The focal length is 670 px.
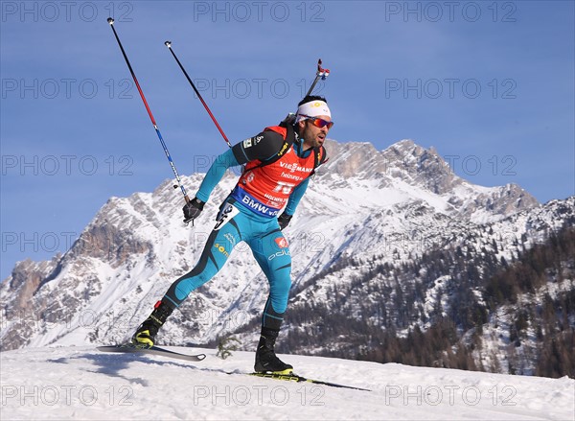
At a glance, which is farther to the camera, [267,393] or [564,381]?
[564,381]

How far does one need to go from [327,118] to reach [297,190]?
1.36 m

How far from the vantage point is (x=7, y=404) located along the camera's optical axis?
6.14m

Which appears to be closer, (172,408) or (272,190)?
(172,408)

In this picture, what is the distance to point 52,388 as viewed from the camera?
269 inches

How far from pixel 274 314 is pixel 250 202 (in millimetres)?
1679

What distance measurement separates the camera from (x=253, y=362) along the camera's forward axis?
1175 cm

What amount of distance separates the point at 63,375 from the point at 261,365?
2831mm

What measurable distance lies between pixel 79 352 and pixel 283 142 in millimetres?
5660

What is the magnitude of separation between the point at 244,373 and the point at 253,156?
3227 millimetres

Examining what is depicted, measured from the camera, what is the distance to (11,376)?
7.56 m

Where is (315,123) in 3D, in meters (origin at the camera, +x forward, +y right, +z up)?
(8.97, 0.38, 1.17)

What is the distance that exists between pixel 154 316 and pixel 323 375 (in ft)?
10.6

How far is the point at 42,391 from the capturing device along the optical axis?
21.9 feet

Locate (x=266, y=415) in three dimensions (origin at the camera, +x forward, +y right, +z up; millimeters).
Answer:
(6277, -193, -1920)

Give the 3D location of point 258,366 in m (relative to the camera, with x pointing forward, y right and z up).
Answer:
(9.46, -0.41, -2.20)

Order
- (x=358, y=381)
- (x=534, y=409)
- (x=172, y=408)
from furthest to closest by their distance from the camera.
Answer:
(x=358, y=381) > (x=534, y=409) > (x=172, y=408)

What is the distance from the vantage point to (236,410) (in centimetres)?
632

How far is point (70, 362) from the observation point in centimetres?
945

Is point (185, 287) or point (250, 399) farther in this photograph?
point (185, 287)

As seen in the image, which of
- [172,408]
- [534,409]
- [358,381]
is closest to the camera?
[172,408]

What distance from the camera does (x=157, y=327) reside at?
8.62 meters

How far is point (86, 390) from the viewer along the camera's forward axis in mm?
6660
